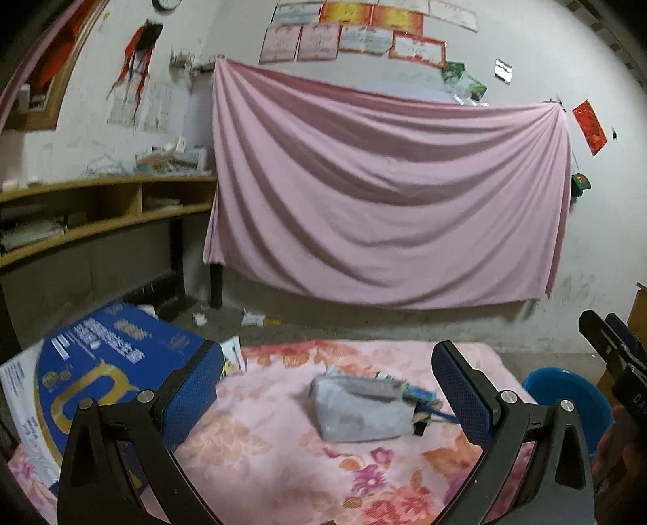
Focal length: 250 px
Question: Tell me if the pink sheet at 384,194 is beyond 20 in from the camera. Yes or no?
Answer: Yes

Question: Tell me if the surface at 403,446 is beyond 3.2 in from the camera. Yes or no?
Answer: Yes

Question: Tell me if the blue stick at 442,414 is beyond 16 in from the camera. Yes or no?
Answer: No

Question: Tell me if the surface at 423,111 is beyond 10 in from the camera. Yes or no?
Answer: Yes

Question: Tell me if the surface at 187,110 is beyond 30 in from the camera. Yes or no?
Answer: Yes

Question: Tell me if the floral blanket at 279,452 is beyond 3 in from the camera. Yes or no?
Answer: Yes

